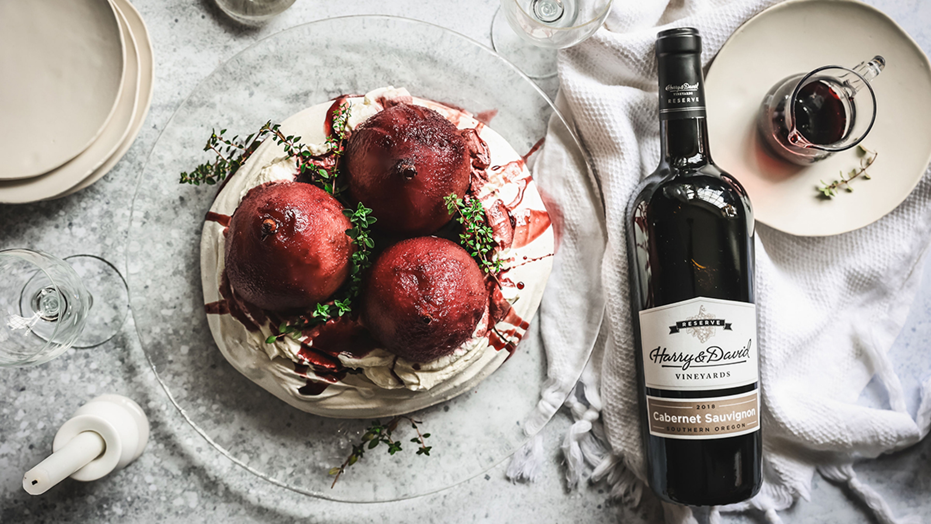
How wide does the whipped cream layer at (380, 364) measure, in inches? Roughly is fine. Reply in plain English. The whipped cream layer at (380, 364) is approximately 8 in in width.
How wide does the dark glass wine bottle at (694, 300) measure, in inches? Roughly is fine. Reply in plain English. The dark glass wine bottle at (694, 300) is approximately 3 in in width.
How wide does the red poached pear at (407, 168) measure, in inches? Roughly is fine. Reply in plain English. The red poached pear at (407, 168) is approximately 3 in in width.
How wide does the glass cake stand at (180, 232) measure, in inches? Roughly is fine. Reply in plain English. The glass cake stand at (180, 232) is approximately 12 in in width.
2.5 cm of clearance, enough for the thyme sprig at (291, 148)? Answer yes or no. No.
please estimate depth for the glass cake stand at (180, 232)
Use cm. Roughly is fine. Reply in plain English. The glass cake stand at (180, 232) sits 48 cm from the camera.
